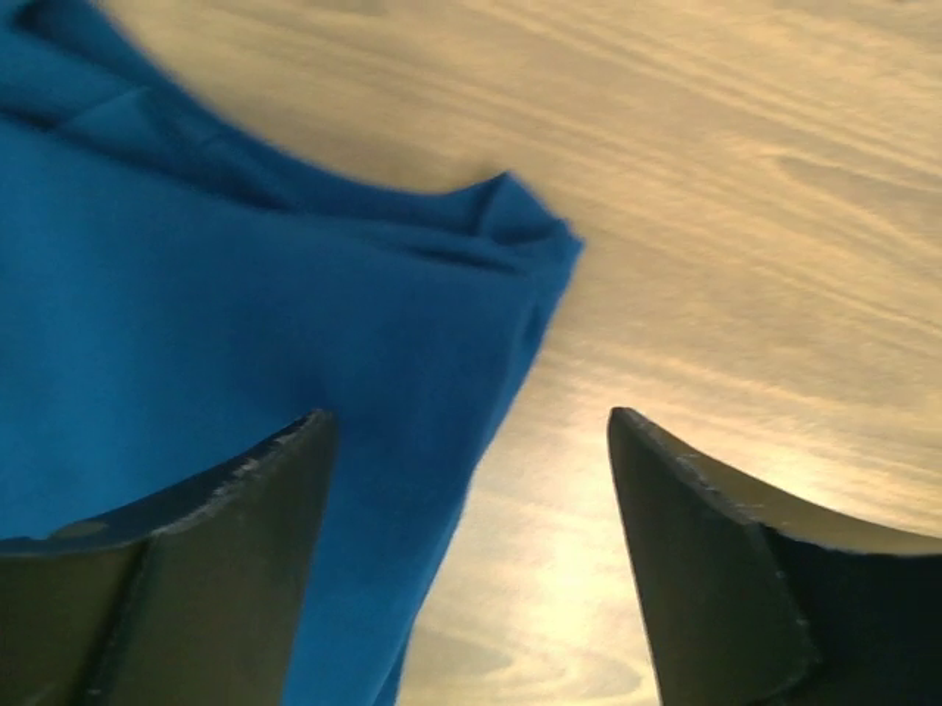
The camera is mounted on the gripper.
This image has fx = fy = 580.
How much distance separates the camera from the blue cloth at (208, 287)?
[1] 7.1 cm
[2] 17.4 cm
[3] 11.1 cm
[2] 17.4 cm
For the blue cloth, what's the left/right correction for the gripper?
[1] 7.9 cm to the right
[2] 7.9 cm to the left
[2] 7.9 cm to the left
